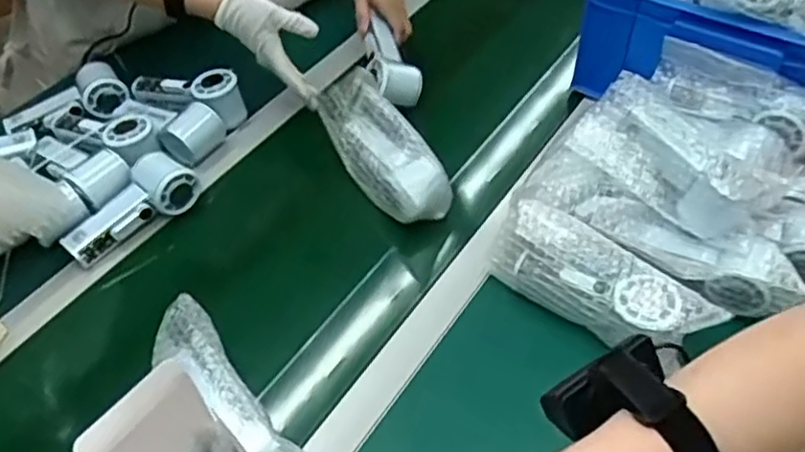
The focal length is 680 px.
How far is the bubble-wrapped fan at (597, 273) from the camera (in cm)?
64.7
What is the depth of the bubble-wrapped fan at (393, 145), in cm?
77.7
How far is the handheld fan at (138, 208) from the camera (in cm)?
75.7
